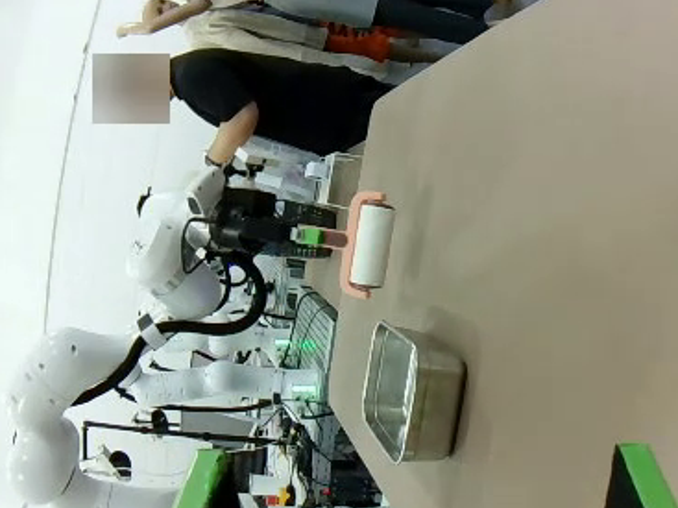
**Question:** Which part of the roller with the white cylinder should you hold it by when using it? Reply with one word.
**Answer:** Handle

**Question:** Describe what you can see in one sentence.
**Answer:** In a sideways view, a white robot arm holds a roller with a white cylinder and a pinkish-orange frame over a beige table with an open metal container on it, while people stand in the background.

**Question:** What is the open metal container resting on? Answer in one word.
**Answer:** Table

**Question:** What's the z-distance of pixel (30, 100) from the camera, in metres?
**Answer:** The z-distance from the camera to pixel (30, 100) is 4.253 m.

